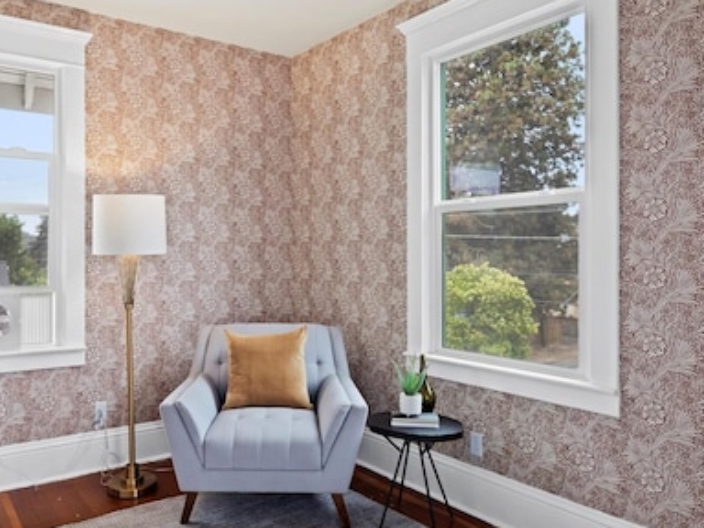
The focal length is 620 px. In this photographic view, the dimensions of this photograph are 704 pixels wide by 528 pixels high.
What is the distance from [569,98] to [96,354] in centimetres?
270

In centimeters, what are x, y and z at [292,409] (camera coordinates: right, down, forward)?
(-30, 73, 306)

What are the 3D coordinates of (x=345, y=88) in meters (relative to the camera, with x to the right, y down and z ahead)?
(-0.05, -1.04, 3.83)

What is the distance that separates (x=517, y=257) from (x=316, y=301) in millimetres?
1500

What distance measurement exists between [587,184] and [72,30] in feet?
8.91

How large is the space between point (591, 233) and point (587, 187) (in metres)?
0.19

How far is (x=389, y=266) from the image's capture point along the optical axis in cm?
351

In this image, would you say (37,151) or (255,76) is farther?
(255,76)

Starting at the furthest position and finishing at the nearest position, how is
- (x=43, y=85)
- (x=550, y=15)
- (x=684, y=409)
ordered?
(x=43, y=85) > (x=550, y=15) > (x=684, y=409)

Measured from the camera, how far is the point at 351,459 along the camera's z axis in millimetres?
2667

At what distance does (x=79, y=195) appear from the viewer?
10.9 ft

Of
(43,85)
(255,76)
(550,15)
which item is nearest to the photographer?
(550,15)

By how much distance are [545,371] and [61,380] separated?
249 centimetres

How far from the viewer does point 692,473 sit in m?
2.29

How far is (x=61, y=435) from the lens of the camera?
10.6 ft

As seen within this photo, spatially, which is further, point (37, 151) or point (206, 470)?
point (37, 151)

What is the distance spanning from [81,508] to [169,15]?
268 cm

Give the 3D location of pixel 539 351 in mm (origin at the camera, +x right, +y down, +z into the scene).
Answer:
(818, 392, 2852)

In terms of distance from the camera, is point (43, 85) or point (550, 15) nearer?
point (550, 15)

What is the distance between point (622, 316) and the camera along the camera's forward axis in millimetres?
2506

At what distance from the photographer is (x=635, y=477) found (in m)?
2.44

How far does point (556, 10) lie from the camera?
2785mm

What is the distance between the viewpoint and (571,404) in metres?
2.64
